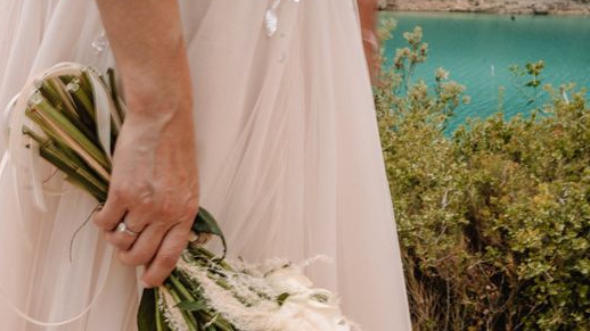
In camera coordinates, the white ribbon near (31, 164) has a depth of 44.2 in.
